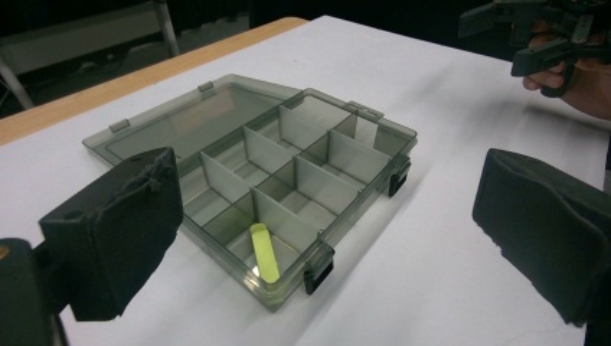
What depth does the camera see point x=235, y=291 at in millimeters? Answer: Approx. 215 millimetres.
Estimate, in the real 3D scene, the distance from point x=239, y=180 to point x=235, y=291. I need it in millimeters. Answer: Approx. 79 millimetres.
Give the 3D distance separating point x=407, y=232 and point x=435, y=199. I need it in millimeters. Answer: Approx. 51 millimetres.
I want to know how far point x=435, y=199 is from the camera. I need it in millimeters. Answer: Approx. 283 millimetres.
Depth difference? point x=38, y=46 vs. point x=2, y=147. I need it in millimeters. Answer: Approx. 1042 millimetres.
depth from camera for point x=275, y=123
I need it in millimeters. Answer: Approx. 333 millimetres.
